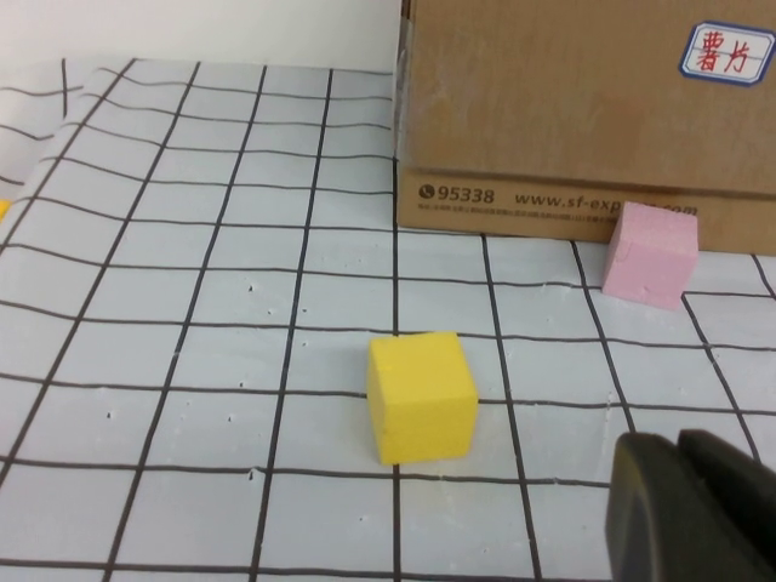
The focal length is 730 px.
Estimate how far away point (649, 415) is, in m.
0.325
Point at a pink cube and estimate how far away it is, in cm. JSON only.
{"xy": [651, 254], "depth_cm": 36.3}
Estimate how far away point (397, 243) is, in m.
0.417
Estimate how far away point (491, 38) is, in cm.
33.6
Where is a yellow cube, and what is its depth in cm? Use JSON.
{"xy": [421, 395], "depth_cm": 27.9}
